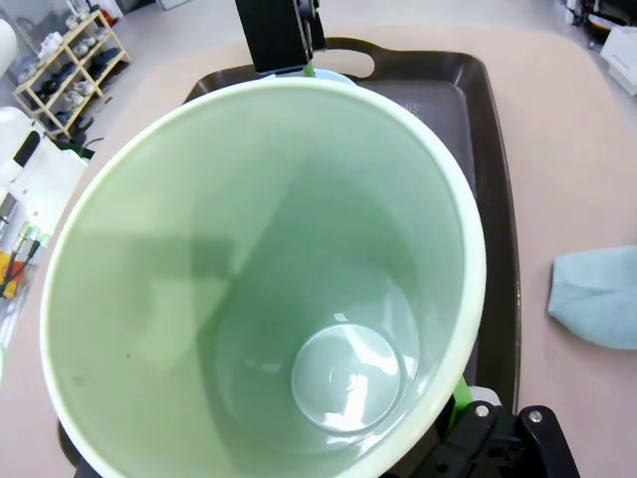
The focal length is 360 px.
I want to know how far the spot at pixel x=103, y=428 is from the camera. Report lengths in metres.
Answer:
about 0.075 metres
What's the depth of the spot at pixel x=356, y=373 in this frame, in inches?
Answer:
about 6.3 inches
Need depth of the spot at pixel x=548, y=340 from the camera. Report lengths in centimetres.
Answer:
about 17.8 centimetres
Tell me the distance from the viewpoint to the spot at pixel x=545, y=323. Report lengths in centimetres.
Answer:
about 18.3 centimetres
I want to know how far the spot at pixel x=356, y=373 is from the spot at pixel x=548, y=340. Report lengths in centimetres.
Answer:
about 11.7 centimetres
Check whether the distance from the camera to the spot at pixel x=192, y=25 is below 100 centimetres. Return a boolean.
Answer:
false
